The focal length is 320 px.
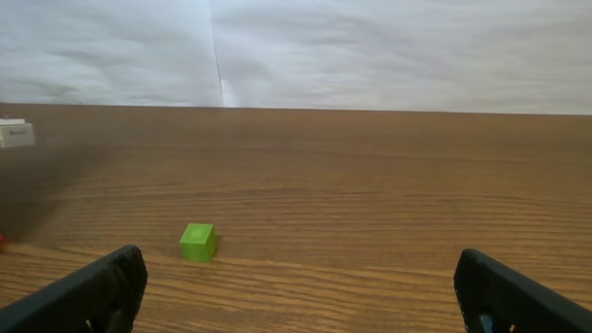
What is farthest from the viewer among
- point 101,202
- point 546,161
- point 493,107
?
point 493,107

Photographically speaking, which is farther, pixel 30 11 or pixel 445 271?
pixel 30 11

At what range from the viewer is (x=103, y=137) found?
0.55 metres

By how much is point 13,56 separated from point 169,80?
325 millimetres

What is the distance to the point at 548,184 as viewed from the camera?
0.41 metres

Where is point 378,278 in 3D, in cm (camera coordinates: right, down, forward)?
(7.8, 10.4, 29.5)

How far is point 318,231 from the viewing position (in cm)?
34.9

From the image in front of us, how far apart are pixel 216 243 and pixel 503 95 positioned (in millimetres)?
558

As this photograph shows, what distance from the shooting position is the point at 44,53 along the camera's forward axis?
63.5 cm

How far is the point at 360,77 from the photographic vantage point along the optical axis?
0.59m

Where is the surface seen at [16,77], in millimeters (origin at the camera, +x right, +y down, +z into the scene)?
(-587, -188, 669)

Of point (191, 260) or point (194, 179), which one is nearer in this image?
point (191, 260)

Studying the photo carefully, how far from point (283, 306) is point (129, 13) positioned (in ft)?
1.90

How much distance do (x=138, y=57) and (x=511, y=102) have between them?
71.1 centimetres

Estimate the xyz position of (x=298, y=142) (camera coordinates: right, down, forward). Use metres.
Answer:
(0.004, -0.040, 0.519)

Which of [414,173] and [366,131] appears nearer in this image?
[414,173]

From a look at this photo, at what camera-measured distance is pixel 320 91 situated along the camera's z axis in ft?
2.01

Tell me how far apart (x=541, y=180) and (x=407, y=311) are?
29.4cm

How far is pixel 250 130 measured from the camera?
0.56 meters

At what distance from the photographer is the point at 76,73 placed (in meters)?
0.65

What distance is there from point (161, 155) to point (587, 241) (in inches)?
21.58

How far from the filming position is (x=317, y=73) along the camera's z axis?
59.3cm

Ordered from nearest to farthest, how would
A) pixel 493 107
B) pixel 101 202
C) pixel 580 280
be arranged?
1. pixel 580 280
2. pixel 101 202
3. pixel 493 107
